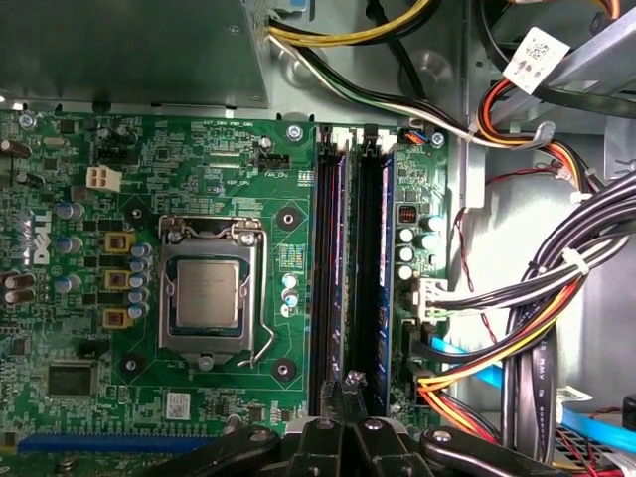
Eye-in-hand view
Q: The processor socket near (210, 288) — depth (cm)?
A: 19.0 centimeters
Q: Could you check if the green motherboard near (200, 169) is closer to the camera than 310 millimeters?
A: yes
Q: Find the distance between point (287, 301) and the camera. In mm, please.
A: 195 millimeters
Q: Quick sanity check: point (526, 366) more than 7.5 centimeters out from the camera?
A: yes
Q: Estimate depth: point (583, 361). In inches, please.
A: 8.7 inches
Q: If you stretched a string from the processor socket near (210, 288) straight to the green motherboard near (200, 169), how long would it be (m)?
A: 0.060 meters
